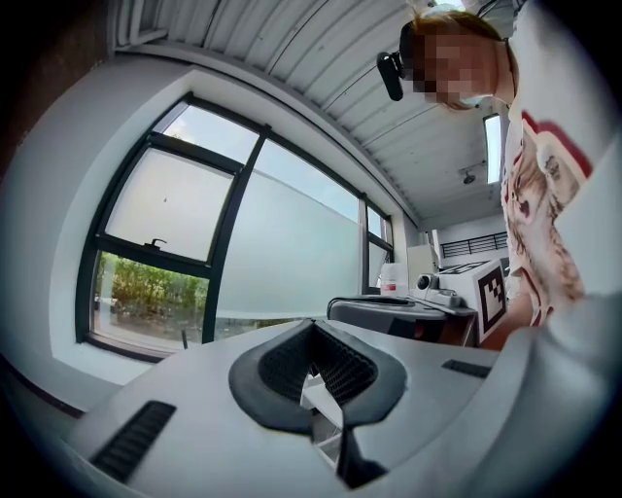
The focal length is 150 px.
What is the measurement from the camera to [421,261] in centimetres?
211.4

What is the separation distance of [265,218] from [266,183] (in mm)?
361

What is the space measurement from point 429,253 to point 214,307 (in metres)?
2.821

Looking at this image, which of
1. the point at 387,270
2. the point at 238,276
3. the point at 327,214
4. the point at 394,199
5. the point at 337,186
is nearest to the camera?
the point at 238,276

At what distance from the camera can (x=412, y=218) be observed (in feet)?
9.723

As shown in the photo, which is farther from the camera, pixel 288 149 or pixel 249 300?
pixel 288 149

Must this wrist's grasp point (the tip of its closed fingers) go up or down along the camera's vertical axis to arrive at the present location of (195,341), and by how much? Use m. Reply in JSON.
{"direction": "down", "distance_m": 0.605}

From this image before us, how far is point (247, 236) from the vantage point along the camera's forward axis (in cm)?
112.2

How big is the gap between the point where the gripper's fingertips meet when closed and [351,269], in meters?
1.918

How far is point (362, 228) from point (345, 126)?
4.738ft

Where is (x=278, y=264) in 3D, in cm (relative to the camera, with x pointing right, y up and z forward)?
(-31.9, -13.8, 127.3)

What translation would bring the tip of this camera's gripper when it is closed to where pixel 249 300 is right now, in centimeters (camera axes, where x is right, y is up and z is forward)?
(-51.8, -35.0, 94.8)

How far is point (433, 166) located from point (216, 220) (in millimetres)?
2973

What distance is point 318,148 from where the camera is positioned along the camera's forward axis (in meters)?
1.578

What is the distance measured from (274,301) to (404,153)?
252.0 cm

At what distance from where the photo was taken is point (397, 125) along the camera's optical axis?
134.2cm

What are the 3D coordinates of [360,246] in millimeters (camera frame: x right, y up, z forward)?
(689, 31, 2154)

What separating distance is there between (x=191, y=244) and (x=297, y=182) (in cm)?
120.5

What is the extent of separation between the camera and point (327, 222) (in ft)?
5.780

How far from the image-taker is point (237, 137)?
1139 millimetres

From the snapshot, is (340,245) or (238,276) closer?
(238,276)

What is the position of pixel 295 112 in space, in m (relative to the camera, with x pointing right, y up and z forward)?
(-0.196, 1.446, 1.217)

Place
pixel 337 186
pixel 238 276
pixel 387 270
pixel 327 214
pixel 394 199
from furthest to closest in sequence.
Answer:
1. pixel 394 199
2. pixel 337 186
3. pixel 327 214
4. pixel 387 270
5. pixel 238 276

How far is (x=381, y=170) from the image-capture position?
2.017 meters

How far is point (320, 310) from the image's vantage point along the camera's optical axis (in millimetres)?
1499

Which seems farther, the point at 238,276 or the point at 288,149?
the point at 288,149

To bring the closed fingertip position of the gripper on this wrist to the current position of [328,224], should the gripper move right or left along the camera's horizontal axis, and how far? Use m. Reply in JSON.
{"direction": "right", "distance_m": 0.171}
